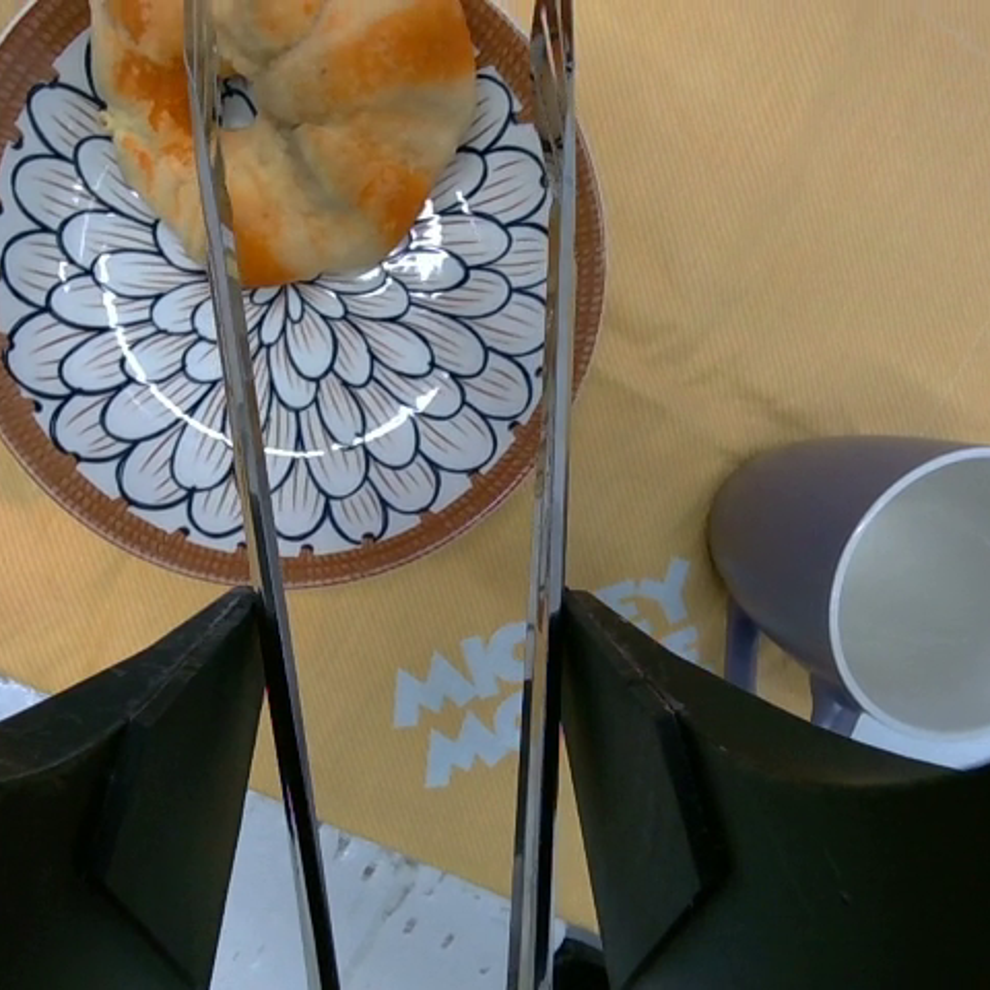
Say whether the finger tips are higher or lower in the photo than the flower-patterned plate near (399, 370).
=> lower
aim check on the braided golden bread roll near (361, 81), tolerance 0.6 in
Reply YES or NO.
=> NO
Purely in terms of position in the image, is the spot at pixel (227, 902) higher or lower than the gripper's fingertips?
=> lower
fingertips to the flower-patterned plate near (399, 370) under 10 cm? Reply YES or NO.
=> NO
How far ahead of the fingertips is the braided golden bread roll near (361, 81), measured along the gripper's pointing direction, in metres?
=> 0.138 m
